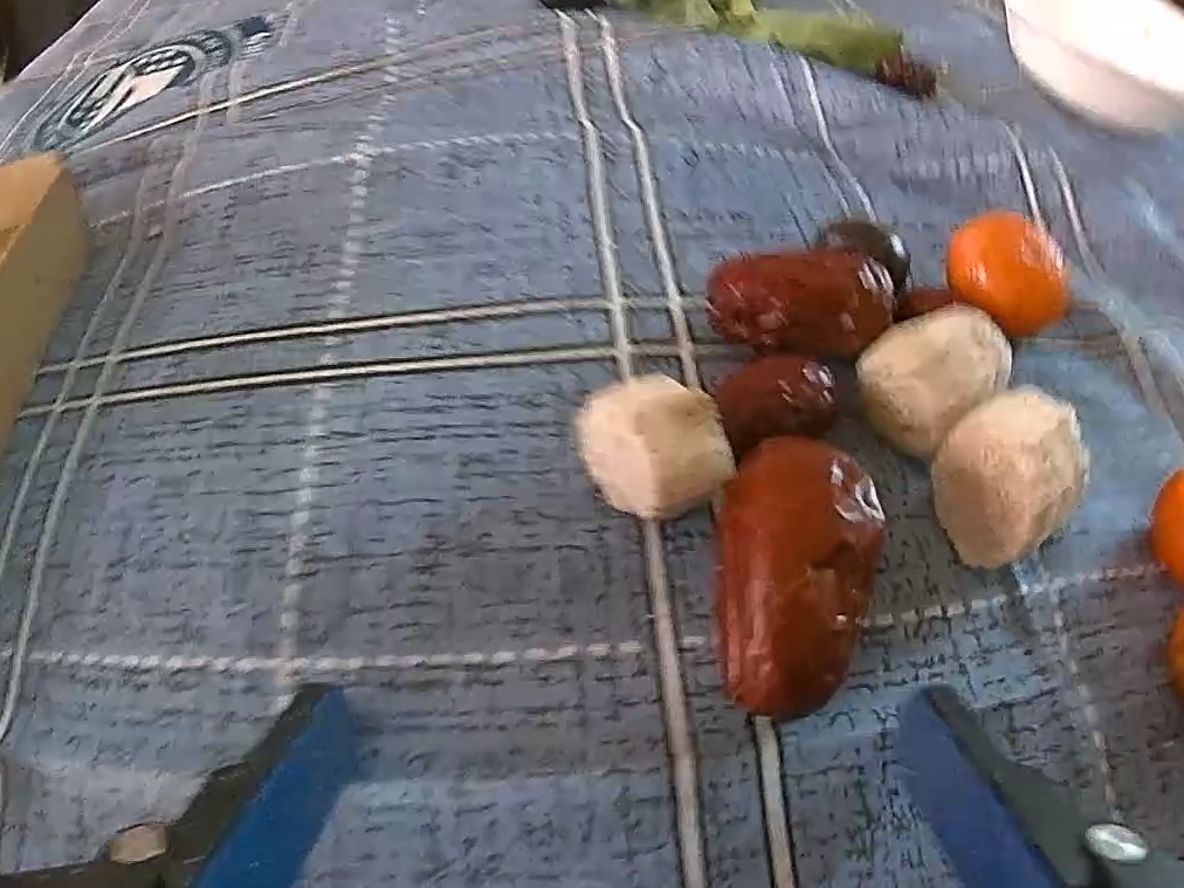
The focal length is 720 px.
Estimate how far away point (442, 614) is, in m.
0.129
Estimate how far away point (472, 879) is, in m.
0.103
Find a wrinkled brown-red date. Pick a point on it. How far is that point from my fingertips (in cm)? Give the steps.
Where the fingertips would meet: at (626, 676), depth ≈ 13.1 cm
Wrinkled brown-red date: at (803, 521), depth ≈ 11.4 cm
Forward = object depth - fingertip depth = 11.4 - 13.1 = -1.7 cm
Right of the fingertips ≈ 2.8 cm
Down from the fingertips ≈ -3.0 cm
Distance = sqrt(forward^2 + right^2 + down^2) = sqrt((-1.7)^2 + 2.8^2 + (-3.0)^2) = 4.4 cm
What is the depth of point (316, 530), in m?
0.137
